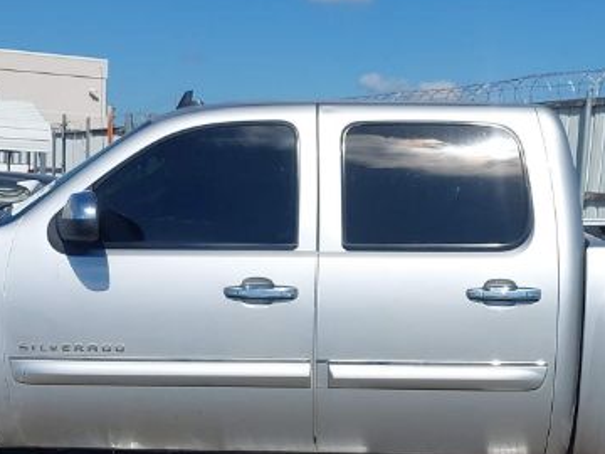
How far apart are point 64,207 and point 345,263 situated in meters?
1.16

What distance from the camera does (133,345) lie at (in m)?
4.84

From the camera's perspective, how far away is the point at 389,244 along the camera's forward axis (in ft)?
15.8

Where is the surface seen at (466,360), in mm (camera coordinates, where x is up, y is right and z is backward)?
(-533, 654, -4706)

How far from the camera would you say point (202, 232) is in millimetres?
4926

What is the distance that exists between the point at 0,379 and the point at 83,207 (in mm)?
823

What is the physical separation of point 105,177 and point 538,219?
179 centimetres

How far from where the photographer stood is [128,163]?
503 cm

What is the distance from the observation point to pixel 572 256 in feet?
15.5

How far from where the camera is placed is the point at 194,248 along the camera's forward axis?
4.88 metres

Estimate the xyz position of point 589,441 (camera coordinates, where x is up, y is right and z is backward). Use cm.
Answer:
(-88, 117, -478)

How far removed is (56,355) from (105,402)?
274mm

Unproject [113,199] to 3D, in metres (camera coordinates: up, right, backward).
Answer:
(0.11, -0.78, -5.01)

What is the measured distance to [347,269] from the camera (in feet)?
15.7

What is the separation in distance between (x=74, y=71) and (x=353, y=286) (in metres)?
47.9

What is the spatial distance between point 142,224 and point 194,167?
0.32 meters

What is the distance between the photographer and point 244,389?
4.81 meters

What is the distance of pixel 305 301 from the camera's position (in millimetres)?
4761
